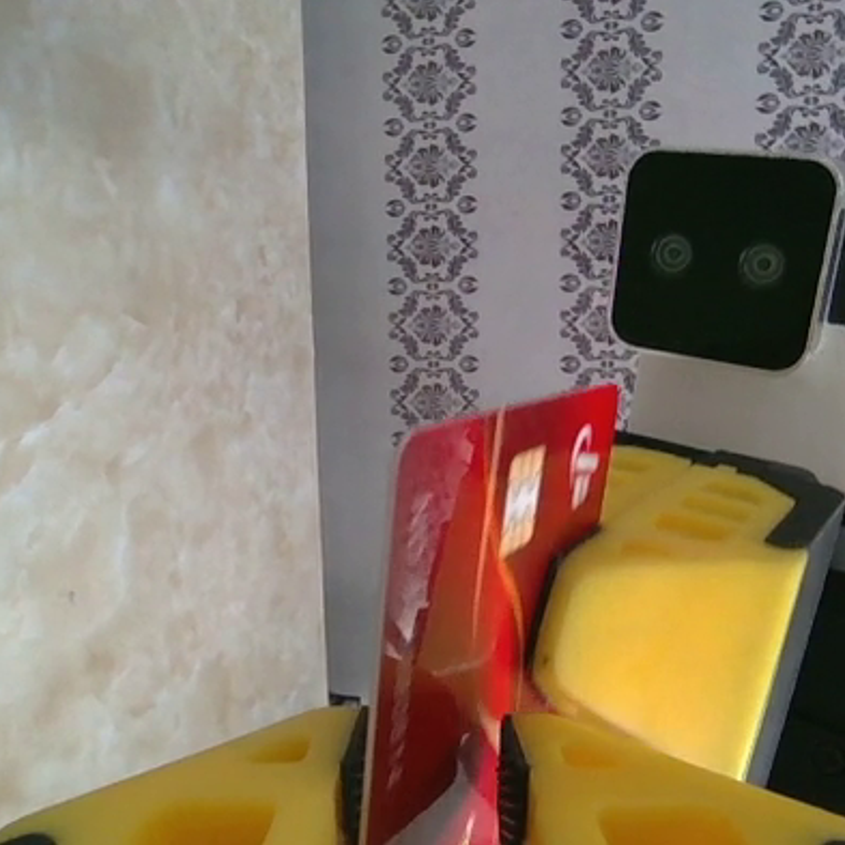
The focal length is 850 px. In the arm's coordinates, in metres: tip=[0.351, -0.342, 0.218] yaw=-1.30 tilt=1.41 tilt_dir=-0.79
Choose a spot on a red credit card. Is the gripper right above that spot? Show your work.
Red credit card: pixel (478, 566)
Where the gripper would land: (438, 752)
Error right in the image ≈ -0.010 m (as if seen from straight overhead; perspective puts the point's pixel right of the landing spot)
Error up in the image ≈ 0.021 m
Image right, in the arm's axes = (cos(yaw), sin(yaw)) = (cos(-1.30), sin(-1.30)) = (0.267, -0.964)
Image up, in the arm's axes = (-sin(yaw), cos(yaw)) = (0.964, 0.267)
Move = error right · image right + error up · image up = -0.010 · (0.267, -0.964) + 0.021 · (0.964, 0.267) = (0.018, 0.015) m
Target = tip + move = (0.351, -0.342) + (0.018, 0.015) = (0.369, -0.327) m
Distance to move = √(0.018² + 0.015²) = 0.023 m
Lined up (within 0.02 m)? 0.023 ≥ 0.02, so no
